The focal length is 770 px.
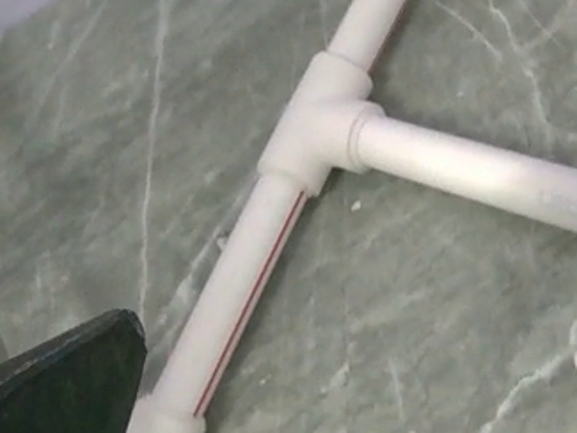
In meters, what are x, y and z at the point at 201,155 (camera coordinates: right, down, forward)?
(-0.047, -0.034, 0.446)

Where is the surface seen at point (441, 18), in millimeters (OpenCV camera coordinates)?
(81, -105, 402)

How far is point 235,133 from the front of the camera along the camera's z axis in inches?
17.31

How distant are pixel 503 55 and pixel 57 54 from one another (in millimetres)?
316

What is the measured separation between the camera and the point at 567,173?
0.997 ft

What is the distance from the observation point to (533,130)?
350 millimetres

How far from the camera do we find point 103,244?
45.5cm

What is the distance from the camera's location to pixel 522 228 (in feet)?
1.09

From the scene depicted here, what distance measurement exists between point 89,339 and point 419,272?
237mm

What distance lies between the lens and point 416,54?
0.40 meters

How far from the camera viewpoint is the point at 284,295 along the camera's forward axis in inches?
14.99

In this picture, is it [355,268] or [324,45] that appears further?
[324,45]

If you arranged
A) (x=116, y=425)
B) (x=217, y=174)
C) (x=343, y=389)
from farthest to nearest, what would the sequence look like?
(x=217, y=174) → (x=343, y=389) → (x=116, y=425)

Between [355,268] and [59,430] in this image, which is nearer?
[59,430]

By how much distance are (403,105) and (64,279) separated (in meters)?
0.22

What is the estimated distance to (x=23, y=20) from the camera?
584mm

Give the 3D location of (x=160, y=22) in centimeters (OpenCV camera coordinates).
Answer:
(-8.0, -12.4, 51.0)

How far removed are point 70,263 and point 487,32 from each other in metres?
0.27

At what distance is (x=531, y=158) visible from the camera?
1.035 feet

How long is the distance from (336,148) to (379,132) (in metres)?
0.02

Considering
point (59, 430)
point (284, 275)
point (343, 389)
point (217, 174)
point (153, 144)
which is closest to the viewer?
point (59, 430)

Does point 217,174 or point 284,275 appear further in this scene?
point 217,174

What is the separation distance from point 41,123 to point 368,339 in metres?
0.29
